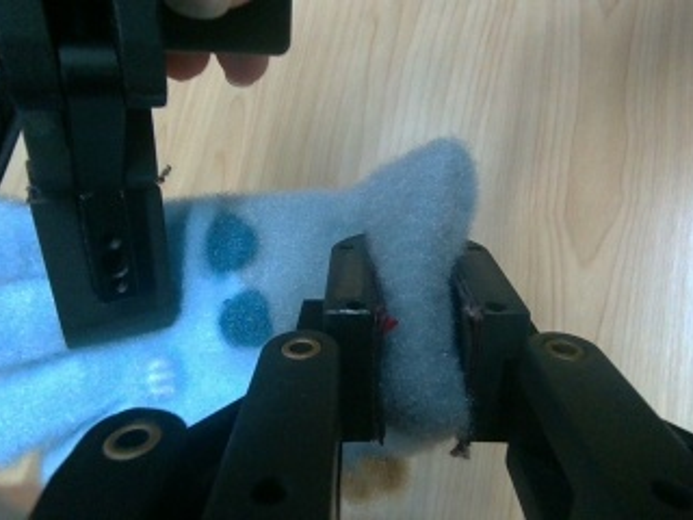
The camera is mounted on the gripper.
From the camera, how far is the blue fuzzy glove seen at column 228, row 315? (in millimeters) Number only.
105

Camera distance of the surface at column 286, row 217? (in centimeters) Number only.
10.4

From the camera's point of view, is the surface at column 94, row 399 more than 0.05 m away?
Yep

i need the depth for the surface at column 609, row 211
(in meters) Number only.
0.197

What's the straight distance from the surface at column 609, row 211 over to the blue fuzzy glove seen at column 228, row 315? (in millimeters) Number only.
170

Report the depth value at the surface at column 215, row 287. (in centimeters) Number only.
10.8

